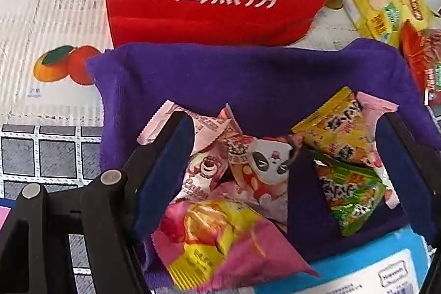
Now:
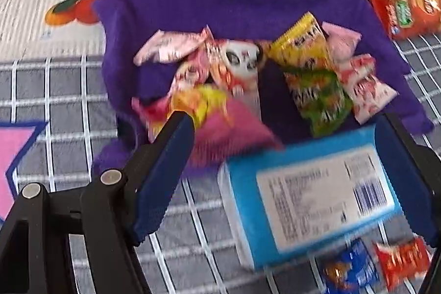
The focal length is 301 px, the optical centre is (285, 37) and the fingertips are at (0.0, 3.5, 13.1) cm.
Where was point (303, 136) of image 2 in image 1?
[333, 239]
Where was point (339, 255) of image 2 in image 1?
out of view
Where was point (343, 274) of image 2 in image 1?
out of view
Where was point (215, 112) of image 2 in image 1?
[242, 239]
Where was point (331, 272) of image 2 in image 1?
out of view
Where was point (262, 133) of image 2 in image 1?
[295, 261]
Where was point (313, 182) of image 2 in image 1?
out of view
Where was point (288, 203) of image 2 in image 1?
out of view
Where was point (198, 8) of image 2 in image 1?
[214, 72]
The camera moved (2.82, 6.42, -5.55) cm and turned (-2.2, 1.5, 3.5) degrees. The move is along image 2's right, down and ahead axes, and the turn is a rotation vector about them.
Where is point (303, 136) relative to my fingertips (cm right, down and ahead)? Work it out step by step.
Match in image 1: (333, 239)
Lens distortion: too large to triangulate
Depth by eye ≈ 29.5 cm
Right of the camera ≈ 1.8 cm
Down from the camera ≈ 10.2 cm
From the fingertips = (right, down, depth) - fingertips = (1.8, 10.2, 29.5) - (0.0, 3.5, 13.1) = (1.8, 6.7, 16.4) cm
Would the fingertips close on that exact spot? no
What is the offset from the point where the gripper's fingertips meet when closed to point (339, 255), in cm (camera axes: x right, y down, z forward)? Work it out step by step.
Match in image 1: out of view, so can't triangulate
Depth by eye ≈ 22.4 cm
Right of the camera ≈ 5.0 cm
Down from the camera ≈ 20.4 cm
From the fingertips = (right, down, depth) - fingertips = (5.0, 20.4, 22.4) - (0.0, 3.5, 13.1) = (5.0, 16.9, 9.3) cm
Would the fingertips close on that exact spot? no
